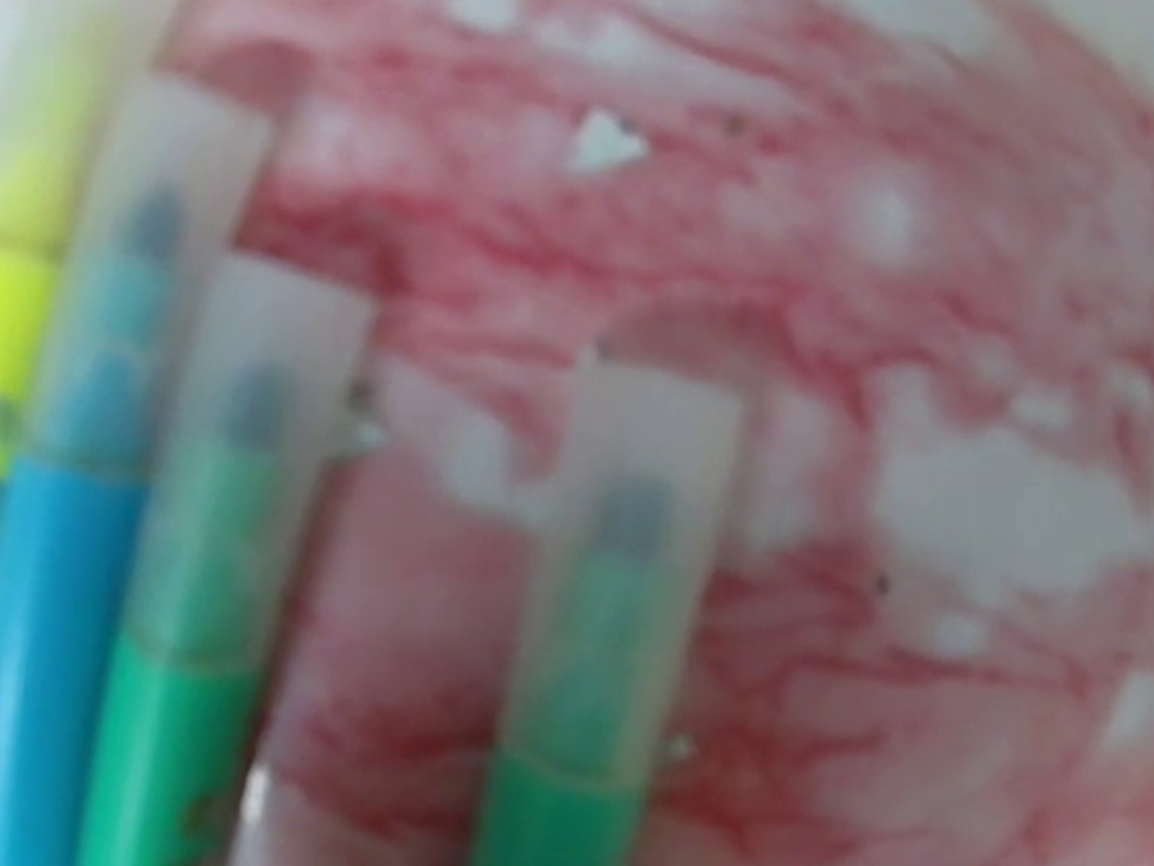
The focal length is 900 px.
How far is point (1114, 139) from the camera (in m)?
0.077
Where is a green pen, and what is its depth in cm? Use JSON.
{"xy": [564, 824], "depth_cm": 7.9}
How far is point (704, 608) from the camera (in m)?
0.086
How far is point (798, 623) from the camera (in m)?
0.086
